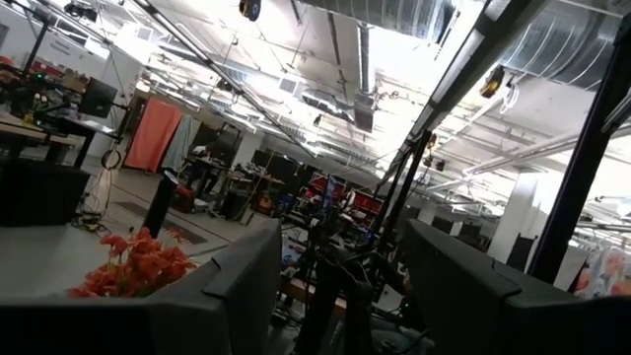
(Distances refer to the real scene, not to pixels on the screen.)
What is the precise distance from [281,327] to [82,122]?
3.101 m

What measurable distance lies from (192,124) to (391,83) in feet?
11.960

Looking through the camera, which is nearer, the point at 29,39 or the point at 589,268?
the point at 589,268

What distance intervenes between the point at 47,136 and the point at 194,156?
2.784m

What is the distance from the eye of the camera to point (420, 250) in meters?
0.089

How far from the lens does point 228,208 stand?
6045 mm

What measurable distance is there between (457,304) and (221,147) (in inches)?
242.14

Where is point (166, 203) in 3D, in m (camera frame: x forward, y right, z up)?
(2.568, -1.222, -0.189)

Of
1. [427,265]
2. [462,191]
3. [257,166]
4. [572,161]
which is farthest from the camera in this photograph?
[257,166]

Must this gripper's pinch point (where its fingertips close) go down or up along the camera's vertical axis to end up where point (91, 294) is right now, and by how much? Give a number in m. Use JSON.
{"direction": "down", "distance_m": 0.138}

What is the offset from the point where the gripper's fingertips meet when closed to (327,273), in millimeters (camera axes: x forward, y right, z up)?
(520, 10, -165)

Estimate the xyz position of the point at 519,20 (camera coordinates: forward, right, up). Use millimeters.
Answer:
(1325, 846, 671)

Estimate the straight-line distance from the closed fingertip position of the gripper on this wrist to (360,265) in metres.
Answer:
0.571

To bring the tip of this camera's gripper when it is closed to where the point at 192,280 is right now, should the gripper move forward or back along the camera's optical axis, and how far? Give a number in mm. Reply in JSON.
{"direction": "back", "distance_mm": 44}

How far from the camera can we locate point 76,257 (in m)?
2.740

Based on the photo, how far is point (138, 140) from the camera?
5408mm

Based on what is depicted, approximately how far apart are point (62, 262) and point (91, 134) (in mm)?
1678

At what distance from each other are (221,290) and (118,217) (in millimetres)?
4662

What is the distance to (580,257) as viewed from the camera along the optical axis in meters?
2.892

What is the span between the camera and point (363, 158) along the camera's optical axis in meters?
5.845

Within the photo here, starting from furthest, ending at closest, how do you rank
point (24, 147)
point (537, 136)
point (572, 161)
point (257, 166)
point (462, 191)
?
point (257, 166) → point (462, 191) → point (537, 136) → point (24, 147) → point (572, 161)

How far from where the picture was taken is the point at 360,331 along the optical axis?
1.854 ft

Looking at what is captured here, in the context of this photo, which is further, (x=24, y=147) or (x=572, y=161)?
(x=24, y=147)

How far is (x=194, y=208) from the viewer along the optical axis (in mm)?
5669

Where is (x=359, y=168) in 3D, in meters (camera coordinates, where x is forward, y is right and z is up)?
(5.866, 0.767, 0.220)

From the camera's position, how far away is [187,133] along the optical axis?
572.0 cm

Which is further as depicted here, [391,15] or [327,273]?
[391,15]
